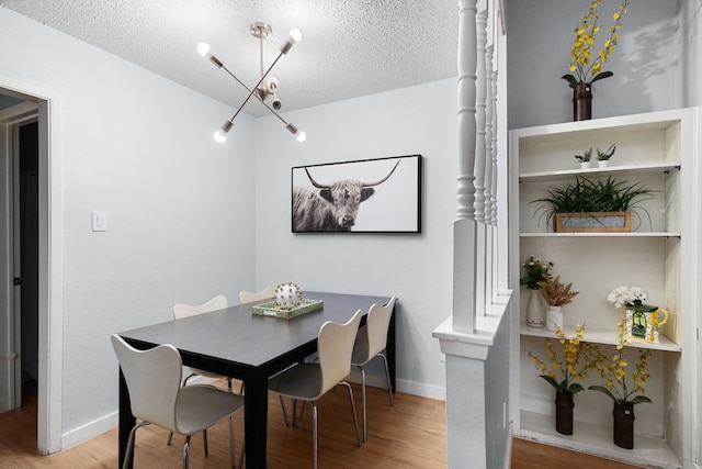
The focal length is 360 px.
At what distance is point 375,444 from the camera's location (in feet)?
6.90

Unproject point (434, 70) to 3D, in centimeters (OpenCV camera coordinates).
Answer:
(60, -116, 258)

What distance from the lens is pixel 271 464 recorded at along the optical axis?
6.28ft

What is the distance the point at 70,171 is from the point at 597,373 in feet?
10.9

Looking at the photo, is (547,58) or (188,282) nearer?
(547,58)

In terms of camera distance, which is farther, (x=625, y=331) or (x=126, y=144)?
(x=126, y=144)

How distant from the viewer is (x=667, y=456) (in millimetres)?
1901

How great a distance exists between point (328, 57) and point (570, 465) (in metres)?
2.74

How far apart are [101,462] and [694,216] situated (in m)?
3.30

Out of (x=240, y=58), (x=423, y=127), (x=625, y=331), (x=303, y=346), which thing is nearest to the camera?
(x=303, y=346)

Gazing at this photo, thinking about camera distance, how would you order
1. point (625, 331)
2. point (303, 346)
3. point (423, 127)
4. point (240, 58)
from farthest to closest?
1. point (423, 127)
2. point (240, 58)
3. point (625, 331)
4. point (303, 346)

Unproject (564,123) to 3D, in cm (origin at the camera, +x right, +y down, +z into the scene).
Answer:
(124, -64, 211)

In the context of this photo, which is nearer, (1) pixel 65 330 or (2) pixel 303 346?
(2) pixel 303 346

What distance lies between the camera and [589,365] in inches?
84.3

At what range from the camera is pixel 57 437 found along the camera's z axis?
2.03m

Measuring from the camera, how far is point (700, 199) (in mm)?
1767

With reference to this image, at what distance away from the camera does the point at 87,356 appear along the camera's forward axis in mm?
2191

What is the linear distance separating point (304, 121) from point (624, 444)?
3.16 meters

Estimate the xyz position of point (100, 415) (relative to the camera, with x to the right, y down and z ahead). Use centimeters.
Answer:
(-156, 113, 226)

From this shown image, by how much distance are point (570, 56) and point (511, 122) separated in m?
0.51

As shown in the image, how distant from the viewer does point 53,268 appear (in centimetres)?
201

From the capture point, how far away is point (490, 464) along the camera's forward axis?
3.84 feet

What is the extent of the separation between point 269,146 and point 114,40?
4.86 ft
